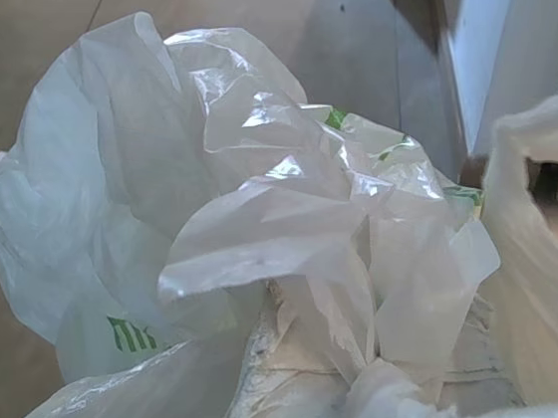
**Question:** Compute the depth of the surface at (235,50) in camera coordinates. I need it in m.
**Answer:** 0.204 metres.

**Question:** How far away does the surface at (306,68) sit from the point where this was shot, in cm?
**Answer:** 119.0 centimetres.

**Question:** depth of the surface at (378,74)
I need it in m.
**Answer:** 1.167 metres.

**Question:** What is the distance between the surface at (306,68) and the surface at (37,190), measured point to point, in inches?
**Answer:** 39.9 inches.

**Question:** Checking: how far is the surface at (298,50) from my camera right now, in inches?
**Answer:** 48.2 inches.

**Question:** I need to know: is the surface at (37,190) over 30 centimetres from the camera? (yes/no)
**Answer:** No.

